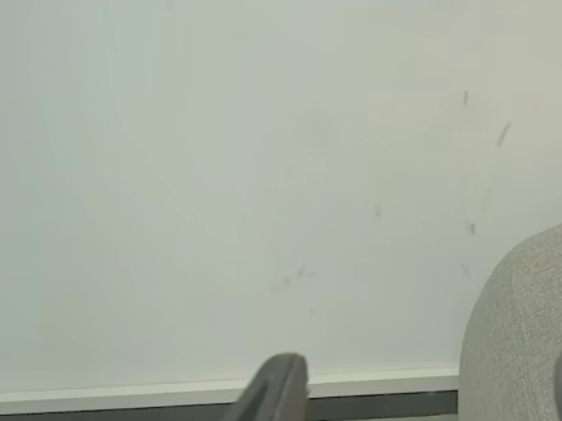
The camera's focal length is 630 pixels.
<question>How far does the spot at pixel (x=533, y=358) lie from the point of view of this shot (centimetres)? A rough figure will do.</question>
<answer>about 32 cm</answer>
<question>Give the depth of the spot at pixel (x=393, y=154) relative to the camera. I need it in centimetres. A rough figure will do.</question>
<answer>about 58 cm</answer>
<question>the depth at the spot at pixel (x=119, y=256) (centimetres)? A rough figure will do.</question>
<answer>about 69 cm</answer>
